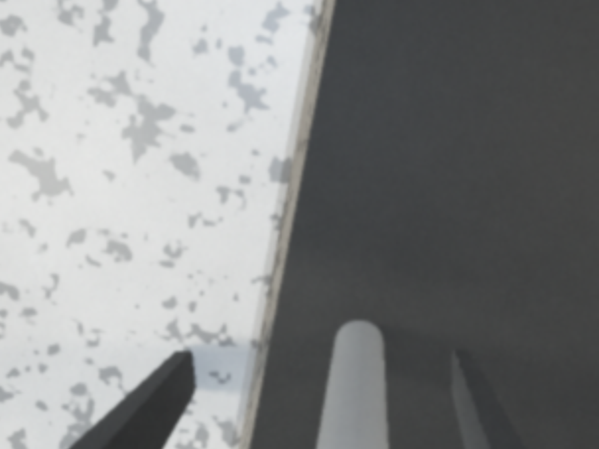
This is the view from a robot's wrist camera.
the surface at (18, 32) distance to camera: 0.14 m
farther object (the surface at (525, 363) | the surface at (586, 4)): The surface at (525, 363)
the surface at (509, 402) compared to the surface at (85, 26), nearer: The surface at (85, 26)
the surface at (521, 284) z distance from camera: 0.86 m
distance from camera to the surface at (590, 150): 0.79 m
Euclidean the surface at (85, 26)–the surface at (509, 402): 0.98 m
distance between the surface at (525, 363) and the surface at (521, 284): 0.16 m
